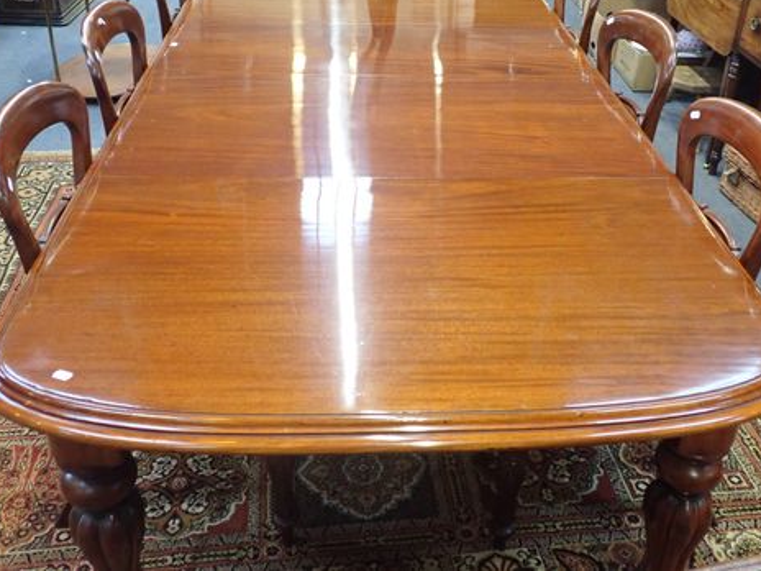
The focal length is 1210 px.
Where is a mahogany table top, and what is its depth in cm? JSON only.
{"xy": [381, 240], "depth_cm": 237.6}
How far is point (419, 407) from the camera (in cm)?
210.9
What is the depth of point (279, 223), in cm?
240.1
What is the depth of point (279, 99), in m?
2.767
